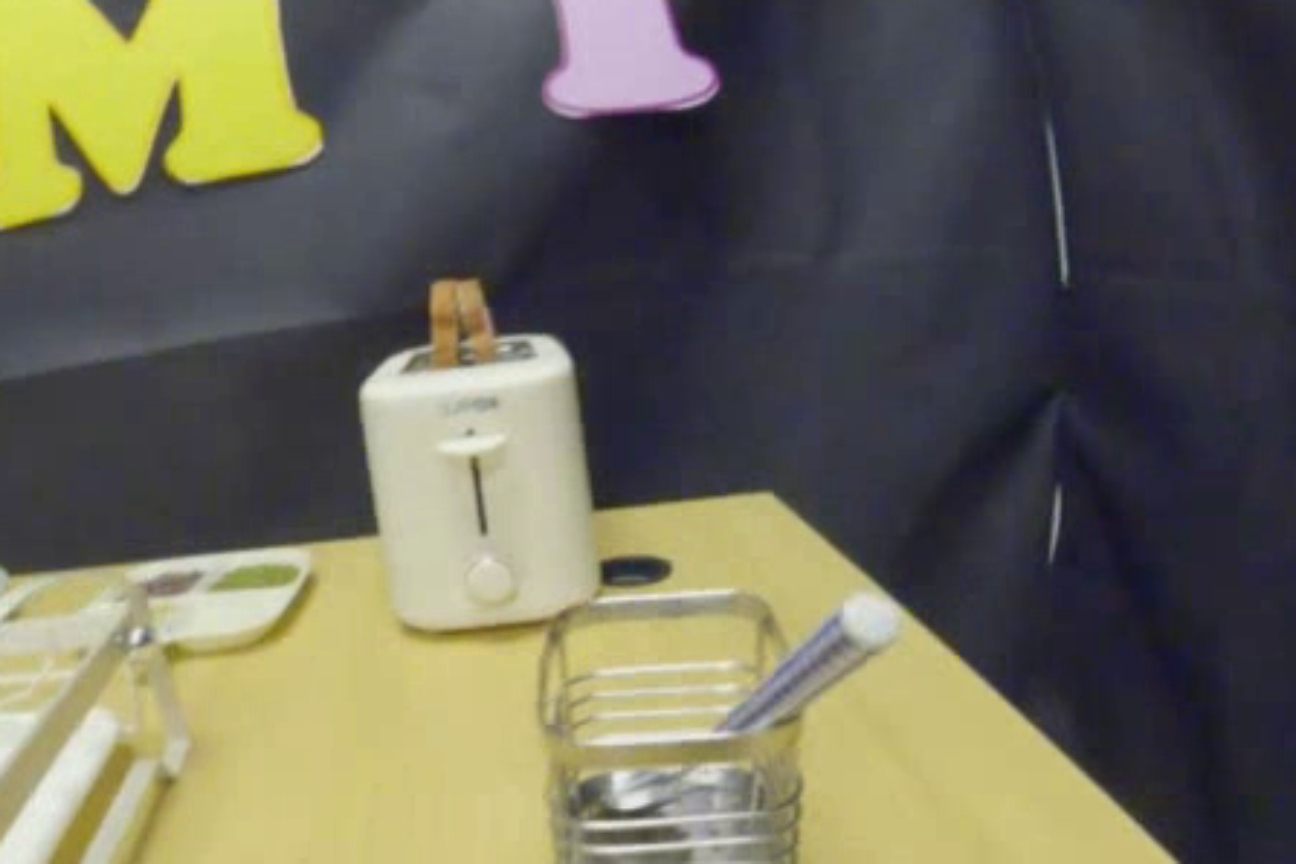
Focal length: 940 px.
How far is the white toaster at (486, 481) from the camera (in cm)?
52.3
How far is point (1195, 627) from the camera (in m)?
0.673
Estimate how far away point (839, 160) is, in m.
0.769
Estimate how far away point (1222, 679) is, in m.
0.638
